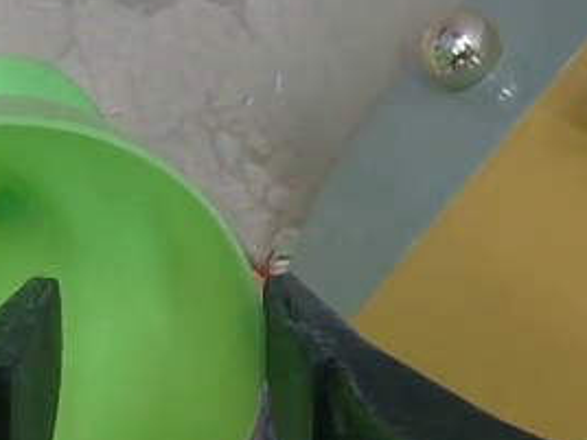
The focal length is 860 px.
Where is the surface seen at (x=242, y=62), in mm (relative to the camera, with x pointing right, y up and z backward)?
(-18, 55, -299)

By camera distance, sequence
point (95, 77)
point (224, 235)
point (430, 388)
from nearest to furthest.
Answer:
point (430, 388) → point (224, 235) → point (95, 77)

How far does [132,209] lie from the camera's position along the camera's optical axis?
153 mm

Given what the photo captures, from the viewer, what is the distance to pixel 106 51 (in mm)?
282

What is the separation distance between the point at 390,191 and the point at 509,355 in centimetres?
8.1

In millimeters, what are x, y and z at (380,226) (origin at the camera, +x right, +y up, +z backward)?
(24, -2, -251)

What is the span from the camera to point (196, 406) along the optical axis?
0.15m

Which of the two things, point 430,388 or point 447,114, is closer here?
point 430,388

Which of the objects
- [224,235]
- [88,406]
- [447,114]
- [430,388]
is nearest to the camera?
[430,388]

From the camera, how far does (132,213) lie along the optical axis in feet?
0.51

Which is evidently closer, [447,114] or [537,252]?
[537,252]

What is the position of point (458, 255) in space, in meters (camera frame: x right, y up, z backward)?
(0.039, -0.008, -0.218)

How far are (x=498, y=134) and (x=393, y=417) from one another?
6.42 inches

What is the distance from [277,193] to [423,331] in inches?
4.66

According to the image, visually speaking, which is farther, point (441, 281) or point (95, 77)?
point (95, 77)

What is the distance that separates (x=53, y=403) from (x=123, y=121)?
0.18 metres

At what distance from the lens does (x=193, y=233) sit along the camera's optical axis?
0.14 meters

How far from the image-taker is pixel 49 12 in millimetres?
272

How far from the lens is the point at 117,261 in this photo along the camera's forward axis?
165 mm

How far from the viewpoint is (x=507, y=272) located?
20.2 centimetres

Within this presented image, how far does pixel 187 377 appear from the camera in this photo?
15.7 centimetres

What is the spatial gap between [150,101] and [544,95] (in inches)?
5.07
